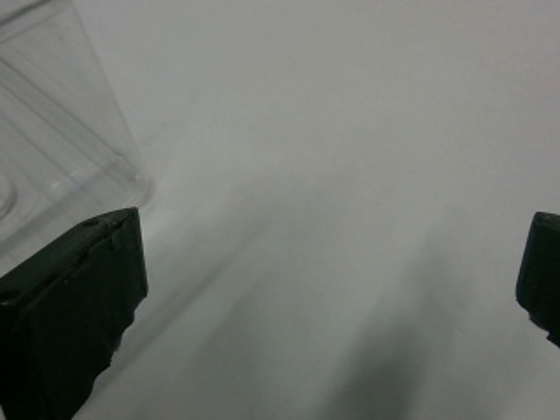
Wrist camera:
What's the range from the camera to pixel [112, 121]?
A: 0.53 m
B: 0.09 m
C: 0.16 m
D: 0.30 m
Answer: C
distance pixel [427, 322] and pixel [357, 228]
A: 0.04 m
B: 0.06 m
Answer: A
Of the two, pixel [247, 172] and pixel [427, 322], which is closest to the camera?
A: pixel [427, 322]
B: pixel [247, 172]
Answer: A
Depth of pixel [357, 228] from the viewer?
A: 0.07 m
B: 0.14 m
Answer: B
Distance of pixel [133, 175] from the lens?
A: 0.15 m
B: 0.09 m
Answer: A
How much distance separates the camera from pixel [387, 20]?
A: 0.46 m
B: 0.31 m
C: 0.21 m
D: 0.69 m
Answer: C
